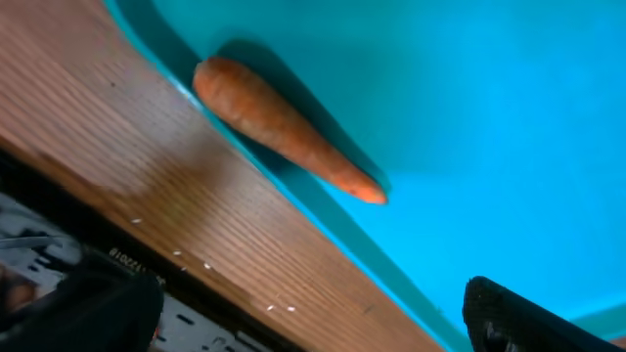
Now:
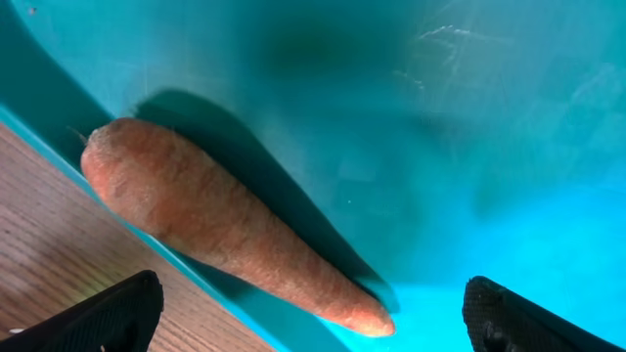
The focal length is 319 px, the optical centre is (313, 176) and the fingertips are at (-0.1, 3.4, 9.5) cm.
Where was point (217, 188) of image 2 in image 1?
[267, 93]
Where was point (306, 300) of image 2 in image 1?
[323, 168]
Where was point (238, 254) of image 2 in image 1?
[281, 133]
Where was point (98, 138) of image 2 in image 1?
[202, 66]
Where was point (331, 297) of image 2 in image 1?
[340, 168]
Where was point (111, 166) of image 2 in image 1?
[211, 79]
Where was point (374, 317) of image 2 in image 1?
[370, 187]
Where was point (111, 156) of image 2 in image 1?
[211, 74]
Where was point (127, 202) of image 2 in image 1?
[220, 100]
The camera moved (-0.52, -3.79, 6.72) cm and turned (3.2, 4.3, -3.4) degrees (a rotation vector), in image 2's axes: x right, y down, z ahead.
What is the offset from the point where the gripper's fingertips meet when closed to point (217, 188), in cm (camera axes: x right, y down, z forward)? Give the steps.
In image 1: (267, 93)
Lens distortion: small
Without the rotation = (267, 93) rotated by (-3.2, -4.3, 3.4) degrees = (248, 108)
Disparity in y = 108 - 188 = -80 px
Pixels from centre = 108 - 176 = -68 px
Depth = (focal length * move down - pixels from centre * move ahead) / disparity = (319 * (-3.79) - (-68) * 6.72) / (-80) = (-1209.01 - (-456.96)) / (-80) = -752.05 / (-80) = 9.4 cm
Right of the camera = (x - centre x) * depth / focal length = (217 - 313) * 9.4 / 319 = -2.8 cm
Down from the camera = (y - centre y) * depth / focal length = (188 - 176) * 9.4 / 319 = 0.4 cm
Offset = (right, down, depth) - fingertips = (-2.8, 0.4, 9.4) - (-0.1, 3.4, 9.5) = (-2.7, -3.0, -0.1) cm
Would closing now pinch that exact spot? no
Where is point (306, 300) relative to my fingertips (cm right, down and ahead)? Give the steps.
In image 1: (323, 168)
Lens distortion: small
Without the rotation = (323, 168) rotated by (-3.2, -4.3, 3.4) degrees = (299, 186)
Disparity in y = 186 - 300 = -114 px
Pixels from centre = 186 - 176 = 10 px
Depth = (focal length * move down - pixels from centre * move ahead) / disparity = (319 * (-3.79) - 10 * 6.72) / (-114) = (-1209.01 - 67.2) / (-114) = -1276.21 / (-114) = 11.2 cm
Right of the camera = (x - centre x) * depth / focal length = (306 - 313) * 11.2 / 319 = -0.2 cm
Down from the camera = (y - centre y) * depth / focal length = (300 - 176) * 11.2 / 319 = 4.4 cm
Offset = (right, down, depth) - fingertips = (-0.2, 4.4, 11.2) - (-0.1, 3.4, 9.5) = (-0.1, 1.0, 1.7) cm
Would closing now pinch that exact spot? maybe
